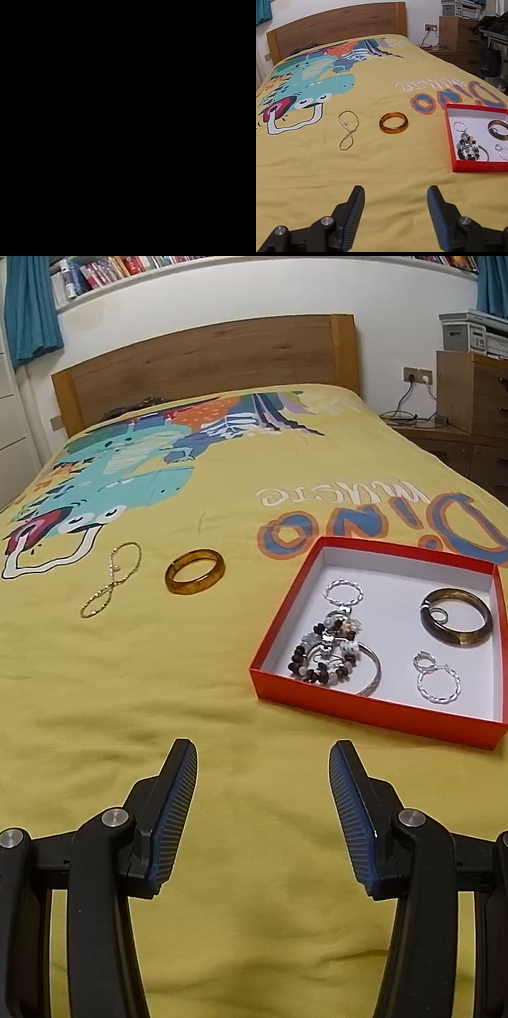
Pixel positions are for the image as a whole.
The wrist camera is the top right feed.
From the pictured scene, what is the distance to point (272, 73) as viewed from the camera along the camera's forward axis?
122.3 centimetres

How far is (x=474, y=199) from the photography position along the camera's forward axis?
239 millimetres

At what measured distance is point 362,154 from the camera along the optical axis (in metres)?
0.360

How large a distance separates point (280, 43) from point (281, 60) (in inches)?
7.97

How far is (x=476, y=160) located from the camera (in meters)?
0.316

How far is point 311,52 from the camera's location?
4.317ft

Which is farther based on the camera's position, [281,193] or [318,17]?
[318,17]

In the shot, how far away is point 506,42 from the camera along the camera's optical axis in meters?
1.025

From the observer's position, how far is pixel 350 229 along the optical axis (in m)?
0.075

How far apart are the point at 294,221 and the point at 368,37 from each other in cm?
152.8

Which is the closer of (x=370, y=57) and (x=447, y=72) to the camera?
(x=447, y=72)

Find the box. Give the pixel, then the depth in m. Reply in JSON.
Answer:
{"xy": [492, 166], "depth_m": 0.269}

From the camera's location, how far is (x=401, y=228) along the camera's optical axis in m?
0.221

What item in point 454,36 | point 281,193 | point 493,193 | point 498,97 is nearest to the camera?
point 493,193

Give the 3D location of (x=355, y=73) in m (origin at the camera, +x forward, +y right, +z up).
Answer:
(0.828, -0.139, 0.278)

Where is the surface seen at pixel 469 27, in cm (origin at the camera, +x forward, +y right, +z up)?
(139.3, 91.2, 112.9)

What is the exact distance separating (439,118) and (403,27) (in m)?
1.636

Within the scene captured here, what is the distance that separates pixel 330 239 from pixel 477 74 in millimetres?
2197
